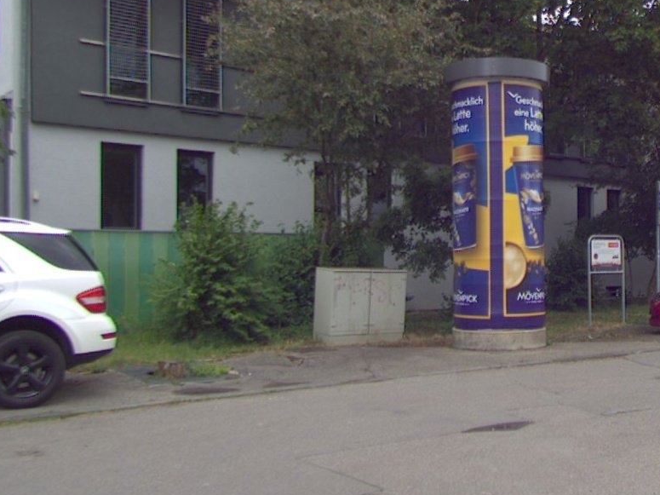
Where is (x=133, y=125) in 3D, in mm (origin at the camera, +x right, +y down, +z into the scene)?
(-3724, -2291, 17541)

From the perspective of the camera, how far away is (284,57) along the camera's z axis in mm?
14081

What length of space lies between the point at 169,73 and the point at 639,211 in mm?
13021

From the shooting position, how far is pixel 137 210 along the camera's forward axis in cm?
1788

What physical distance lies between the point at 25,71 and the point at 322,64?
634cm

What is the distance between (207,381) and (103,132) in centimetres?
839

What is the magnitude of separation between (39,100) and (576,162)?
15.1 metres

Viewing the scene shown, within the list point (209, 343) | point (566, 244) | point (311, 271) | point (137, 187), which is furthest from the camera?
point (566, 244)

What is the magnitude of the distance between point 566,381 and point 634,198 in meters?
15.7

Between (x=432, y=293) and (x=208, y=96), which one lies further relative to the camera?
(x=432, y=293)

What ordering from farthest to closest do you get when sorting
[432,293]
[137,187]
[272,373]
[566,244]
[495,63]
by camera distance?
[432,293]
[566,244]
[137,187]
[495,63]
[272,373]

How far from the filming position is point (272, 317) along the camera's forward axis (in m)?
15.1

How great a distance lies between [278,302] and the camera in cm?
1397

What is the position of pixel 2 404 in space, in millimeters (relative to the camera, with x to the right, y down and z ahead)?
(-3054, 1442, 8870)

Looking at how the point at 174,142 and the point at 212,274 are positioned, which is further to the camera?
the point at 174,142

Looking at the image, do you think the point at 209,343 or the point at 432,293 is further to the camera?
the point at 432,293

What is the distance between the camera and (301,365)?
11.3 m

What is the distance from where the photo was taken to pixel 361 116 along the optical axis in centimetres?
1237

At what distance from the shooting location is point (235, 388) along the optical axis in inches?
380

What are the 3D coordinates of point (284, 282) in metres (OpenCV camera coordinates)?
(-0.75, 0.58, 15.28)

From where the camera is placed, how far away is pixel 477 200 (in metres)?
12.3

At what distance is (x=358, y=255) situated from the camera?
50.7 feet

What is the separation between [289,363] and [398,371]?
1611 millimetres
